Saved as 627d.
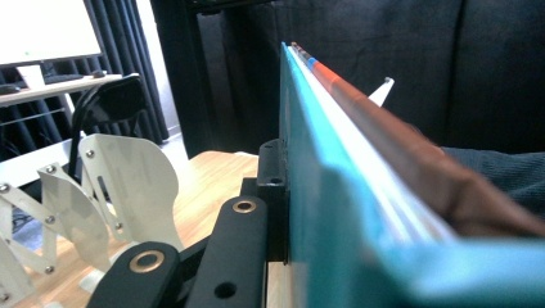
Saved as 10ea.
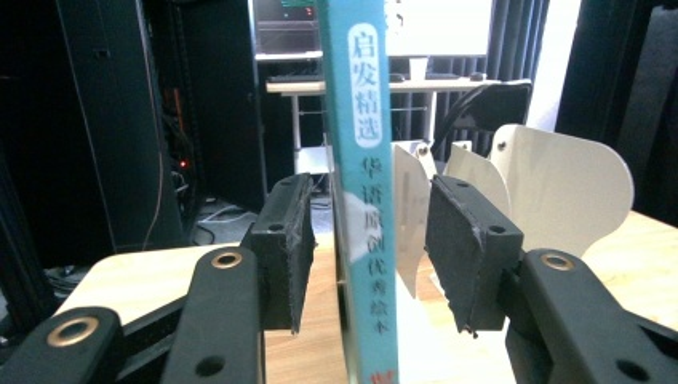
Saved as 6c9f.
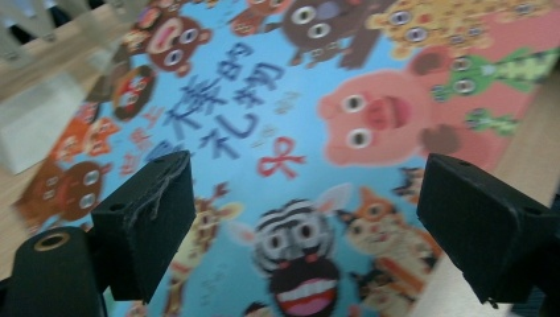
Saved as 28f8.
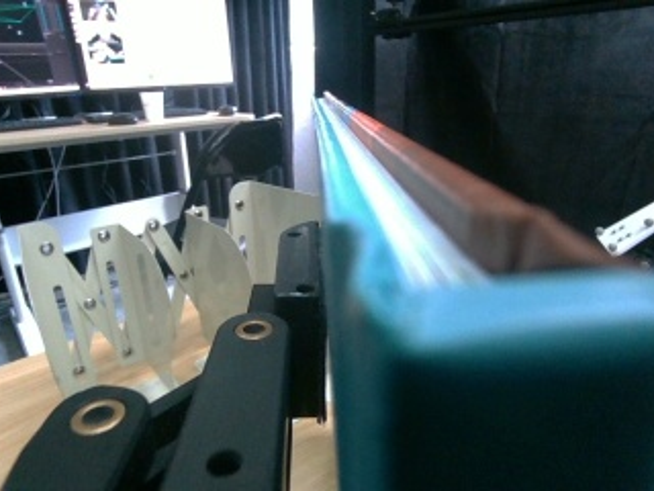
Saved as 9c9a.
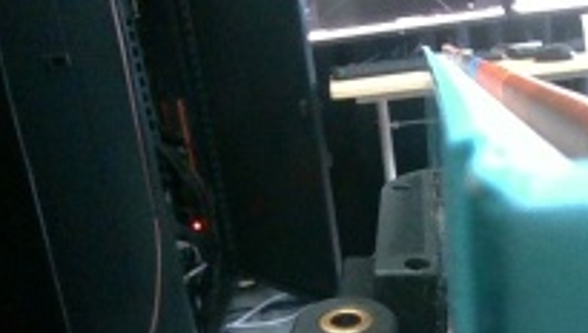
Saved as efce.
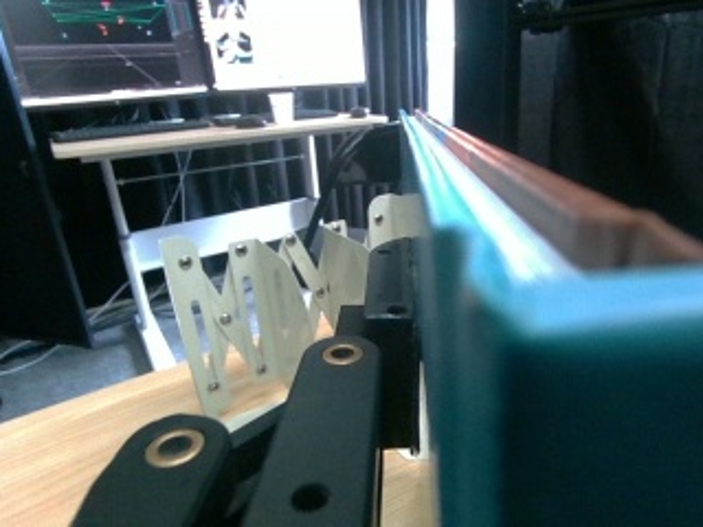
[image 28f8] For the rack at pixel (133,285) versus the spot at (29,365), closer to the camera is the rack at pixel (133,285).
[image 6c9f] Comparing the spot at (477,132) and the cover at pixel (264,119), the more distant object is the cover at pixel (264,119).
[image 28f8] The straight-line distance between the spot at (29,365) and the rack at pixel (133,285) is 0.17 m.
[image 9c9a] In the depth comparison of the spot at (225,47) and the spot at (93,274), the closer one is the spot at (93,274).
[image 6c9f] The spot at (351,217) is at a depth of 0.13 m.
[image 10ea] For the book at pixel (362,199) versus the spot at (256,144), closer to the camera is the book at pixel (362,199).
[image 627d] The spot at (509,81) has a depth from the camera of 0.94 m.
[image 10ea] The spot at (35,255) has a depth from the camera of 1.09 m.
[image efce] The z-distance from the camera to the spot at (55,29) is 1.49 m.
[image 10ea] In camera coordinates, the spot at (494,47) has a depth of 2.08 m.
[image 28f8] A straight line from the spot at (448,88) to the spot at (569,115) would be 0.39 m long.
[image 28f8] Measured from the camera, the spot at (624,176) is 1.15 m away.
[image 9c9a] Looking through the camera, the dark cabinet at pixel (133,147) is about 1.41 m away.
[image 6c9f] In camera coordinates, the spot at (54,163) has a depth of 0.22 m.
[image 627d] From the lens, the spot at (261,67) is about 1.44 m away.
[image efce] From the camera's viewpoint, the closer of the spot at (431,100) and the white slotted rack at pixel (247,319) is the white slotted rack at pixel (247,319).
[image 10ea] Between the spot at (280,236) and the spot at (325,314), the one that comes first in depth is the spot at (280,236).
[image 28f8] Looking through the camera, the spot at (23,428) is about 0.35 m away.
